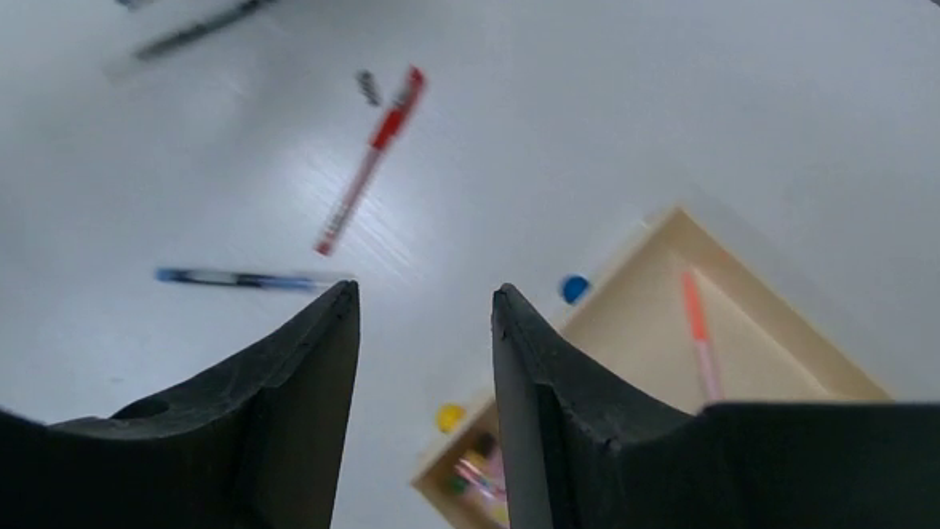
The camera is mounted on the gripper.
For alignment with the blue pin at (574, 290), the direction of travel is right.
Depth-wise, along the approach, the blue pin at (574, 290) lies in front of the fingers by 5 in.
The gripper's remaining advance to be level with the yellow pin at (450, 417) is 3 in.
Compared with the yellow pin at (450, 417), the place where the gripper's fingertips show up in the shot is higher.
